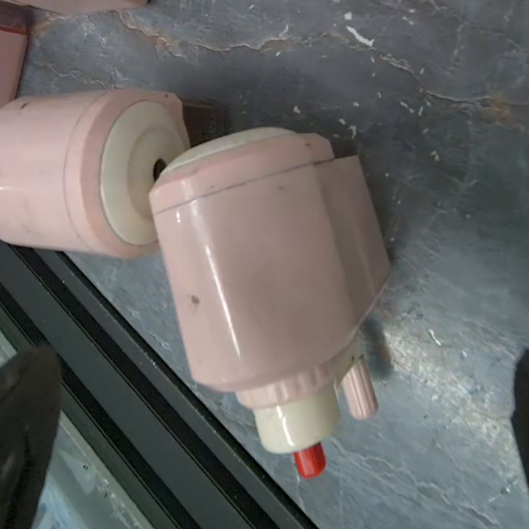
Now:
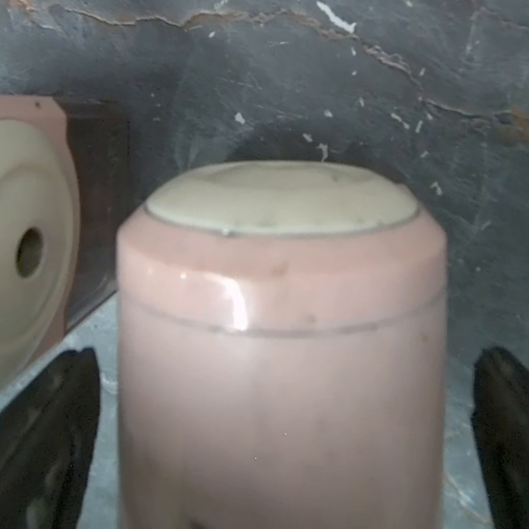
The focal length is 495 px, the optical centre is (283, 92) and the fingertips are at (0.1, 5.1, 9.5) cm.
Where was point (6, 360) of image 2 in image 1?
[151, 228]
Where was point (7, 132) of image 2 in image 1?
[148, 108]
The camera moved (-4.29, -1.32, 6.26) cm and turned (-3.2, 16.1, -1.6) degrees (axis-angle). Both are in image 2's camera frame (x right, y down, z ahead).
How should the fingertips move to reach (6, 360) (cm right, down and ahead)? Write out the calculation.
In image 1: (151, 228)
Lens distortion: small
Without the rotation = (151, 228) rotated by (3.2, -16.1, 1.6) degrees = (-15, 208)
Disparity in y = 208 - 360 = -152 px
Pixels from centre = 208 - 92 = 116 px
Depth = (focal length * move down - pixels from centre * move ahead) / disparity = (495 * (-1.32) - 116 * 6.26) / (-152) = (-653.4 - 726.16) / (-152) = -1379.56 / (-152) = 9.1 cm
Right of the camera: about -5.1 cm
Down from the camera: about 4.6 cm
From the fingertips = (right, down, depth) - fingertips = (-5.1, 4.6, 9.1) - (0.1, 5.1, 9.5) = (-5.2, -0.5, -0.4) cm
Between the fingers? no
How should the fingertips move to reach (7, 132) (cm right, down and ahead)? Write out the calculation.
In image 1: (148, 108)
Lens distortion: small
Without the rotation = (148, 108) rotated by (3.2, -16.1, 1.6) degrees = (-19, 74)
Disparity in y = 74 - 132 = -58 px
Pixels from centre = 74 - 92 = -18 px
Depth = (focal length * move down - pixels from centre * move ahead) / disparity = (495 * (-1.32) - (-18) * 6.26) / (-58) = (-653.4 - (-112.68)) / (-58) = -540.72 / (-58) = 9.3 cm
Right of the camera = (x - centre x) * depth / focal length = (7 - 283) * 9.3 / 495 = -5.2 cm
Down from the camera = (y - centre y) * depth / focal length = (132 - 92) * 9.3 / 495 = 0.8 cm
From the fingertips = (right, down, depth) - fingertips = (-5.2, 0.8, 9.3) - (0.1, 5.1, 9.5) = (-5.3, -4.3, -0.2) cm
Between the fingers? no
